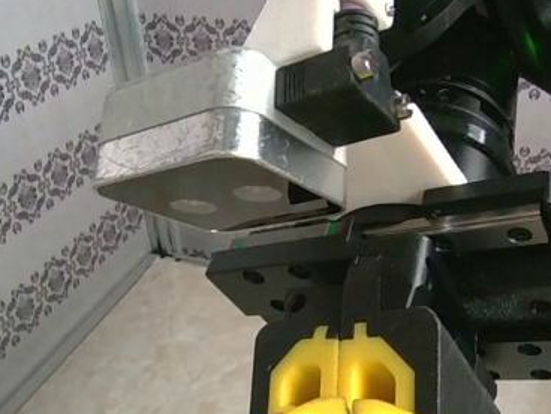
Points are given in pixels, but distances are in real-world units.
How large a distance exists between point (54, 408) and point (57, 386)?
37 millimetres

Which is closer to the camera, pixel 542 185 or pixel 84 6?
pixel 542 185

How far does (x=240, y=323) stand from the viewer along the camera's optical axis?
0.842 metres

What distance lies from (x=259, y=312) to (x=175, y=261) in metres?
0.809

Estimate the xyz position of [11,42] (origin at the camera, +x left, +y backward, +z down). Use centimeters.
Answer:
(30.2, -71.8, -18.9)

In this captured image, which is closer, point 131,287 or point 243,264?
point 243,264

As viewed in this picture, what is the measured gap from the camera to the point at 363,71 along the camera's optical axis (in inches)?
4.23

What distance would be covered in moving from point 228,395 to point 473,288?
0.625m

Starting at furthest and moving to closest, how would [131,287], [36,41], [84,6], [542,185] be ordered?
[131,287]
[84,6]
[36,41]
[542,185]

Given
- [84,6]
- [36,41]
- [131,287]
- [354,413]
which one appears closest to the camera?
[354,413]

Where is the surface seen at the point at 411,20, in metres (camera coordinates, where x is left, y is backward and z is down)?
(-0.043, -0.182, -0.059)

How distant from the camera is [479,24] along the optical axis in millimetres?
213

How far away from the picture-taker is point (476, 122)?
0.617 ft

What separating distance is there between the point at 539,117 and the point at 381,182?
2.074 feet

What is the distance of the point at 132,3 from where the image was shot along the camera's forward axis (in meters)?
0.846

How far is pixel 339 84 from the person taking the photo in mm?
107

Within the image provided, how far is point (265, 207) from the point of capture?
129 millimetres

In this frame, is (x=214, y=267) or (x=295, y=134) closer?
(x=295, y=134)

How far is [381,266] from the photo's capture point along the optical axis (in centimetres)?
14.5

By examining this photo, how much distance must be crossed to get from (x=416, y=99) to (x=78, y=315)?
781 mm

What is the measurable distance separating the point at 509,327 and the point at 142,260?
34.94 inches

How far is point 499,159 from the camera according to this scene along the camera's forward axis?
186 millimetres

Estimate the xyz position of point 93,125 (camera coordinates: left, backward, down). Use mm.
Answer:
(254, -869, -115)
